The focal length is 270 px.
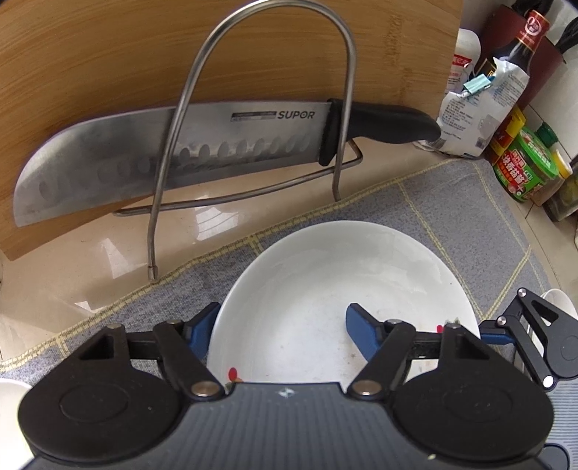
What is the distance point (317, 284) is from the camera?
0.532ft

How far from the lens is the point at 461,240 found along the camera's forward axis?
0.233m

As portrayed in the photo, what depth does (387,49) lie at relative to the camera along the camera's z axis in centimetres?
14.2

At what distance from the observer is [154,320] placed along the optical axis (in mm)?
146

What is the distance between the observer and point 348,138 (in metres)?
0.155

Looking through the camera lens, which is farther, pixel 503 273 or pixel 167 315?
pixel 503 273

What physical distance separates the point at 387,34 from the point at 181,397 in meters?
0.208

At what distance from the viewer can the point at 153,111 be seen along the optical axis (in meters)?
0.093

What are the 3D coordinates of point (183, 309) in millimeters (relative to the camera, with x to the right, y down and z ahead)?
(-64, 45, 154)

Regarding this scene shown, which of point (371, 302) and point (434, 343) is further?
point (371, 302)

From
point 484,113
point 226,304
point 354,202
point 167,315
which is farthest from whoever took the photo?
point 484,113

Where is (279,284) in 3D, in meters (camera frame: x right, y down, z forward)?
(-0.006, 0.028, 0.151)

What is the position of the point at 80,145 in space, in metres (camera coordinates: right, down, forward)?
(-0.084, -0.037, 0.082)

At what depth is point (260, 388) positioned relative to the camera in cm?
5.9

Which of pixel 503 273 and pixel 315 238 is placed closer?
pixel 315 238

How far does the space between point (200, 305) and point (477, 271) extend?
24.7 centimetres

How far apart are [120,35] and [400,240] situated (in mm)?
185

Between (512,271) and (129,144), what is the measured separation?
14.17 inches

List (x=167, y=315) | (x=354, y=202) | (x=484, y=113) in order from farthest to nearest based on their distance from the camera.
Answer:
(x=484, y=113) > (x=354, y=202) > (x=167, y=315)

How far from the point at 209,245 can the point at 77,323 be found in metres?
0.108

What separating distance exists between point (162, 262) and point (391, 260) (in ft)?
0.489

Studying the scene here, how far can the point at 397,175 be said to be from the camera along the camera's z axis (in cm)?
24.9

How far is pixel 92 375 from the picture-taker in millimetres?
54
